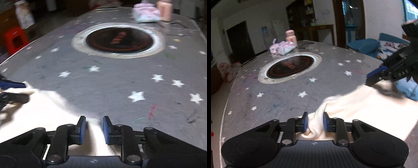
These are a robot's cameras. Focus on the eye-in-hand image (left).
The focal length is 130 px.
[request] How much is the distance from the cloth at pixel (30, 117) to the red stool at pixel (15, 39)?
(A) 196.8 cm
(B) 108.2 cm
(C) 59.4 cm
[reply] (A)
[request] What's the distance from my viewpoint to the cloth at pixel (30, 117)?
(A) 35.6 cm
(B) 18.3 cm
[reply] (B)
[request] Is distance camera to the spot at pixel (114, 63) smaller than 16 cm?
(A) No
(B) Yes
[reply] (A)
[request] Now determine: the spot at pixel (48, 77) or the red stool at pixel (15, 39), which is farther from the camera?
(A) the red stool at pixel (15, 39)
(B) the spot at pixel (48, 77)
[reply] (A)
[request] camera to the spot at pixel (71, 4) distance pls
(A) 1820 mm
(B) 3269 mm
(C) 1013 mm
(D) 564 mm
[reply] (B)
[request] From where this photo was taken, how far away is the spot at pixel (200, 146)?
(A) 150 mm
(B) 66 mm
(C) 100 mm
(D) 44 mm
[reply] (A)
